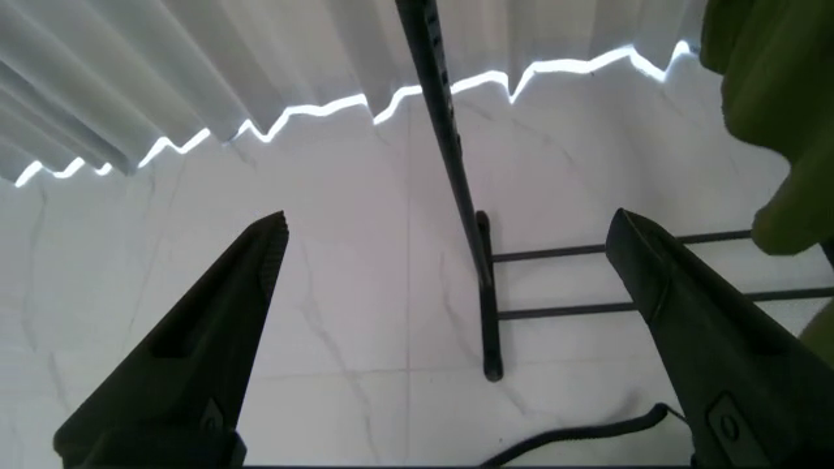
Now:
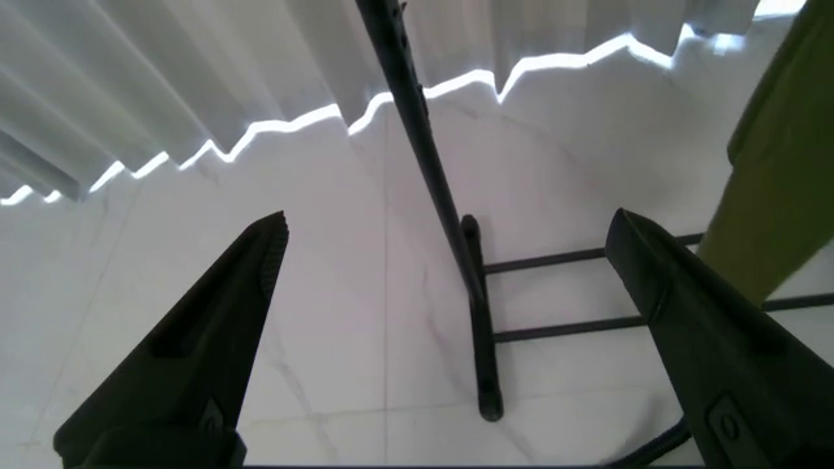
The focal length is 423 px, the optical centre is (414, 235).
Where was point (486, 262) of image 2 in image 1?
[495, 252]
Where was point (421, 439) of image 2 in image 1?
[437, 393]
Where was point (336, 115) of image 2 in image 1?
[363, 103]
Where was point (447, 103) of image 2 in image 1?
[466, 104]
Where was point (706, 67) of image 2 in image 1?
[698, 83]
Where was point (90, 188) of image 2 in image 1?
[139, 163]
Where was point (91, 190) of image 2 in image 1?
[140, 165]
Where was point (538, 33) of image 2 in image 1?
[552, 40]
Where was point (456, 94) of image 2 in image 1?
[473, 92]
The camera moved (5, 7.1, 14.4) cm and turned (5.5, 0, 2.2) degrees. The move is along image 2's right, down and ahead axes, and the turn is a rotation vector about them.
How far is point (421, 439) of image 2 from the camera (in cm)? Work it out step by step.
Match in image 1: (437, 393)
Lens distortion: small
With the camera's turn undone = (437, 393) rotated by (-5.5, 0, -2.2) degrees = (445, 440)
Shift in x = 445 - 421 = 24 px
Pixels from centre = 445 - 414 = 31 px
Depth = (focal length × move right - pixels from centre × move ahead) / shift = (423 × 5 - 31 × 14.4) / 24 = (2115 - 446.4) / 24 = 1668.6 / 24 = 69.5 cm
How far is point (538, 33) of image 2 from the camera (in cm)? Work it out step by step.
Match in image 1: (552, 40)
Lens distortion: small
With the camera's turn undone = (552, 40) rotated by (-5.5, 0, -2.2) degrees = (540, 82)
Shift in y = 82 - 33 = 49 px
Pixels from centre = 82 - 235 = -153 px
Depth = (focal length × move down - pixels from centre × move ahead) / shift = (423 × 7.1 - (-153) × 14.4) / 49 = (3003.3 - (-2203.2)) / 49 = 5206.5 / 49 = 106.3 cm
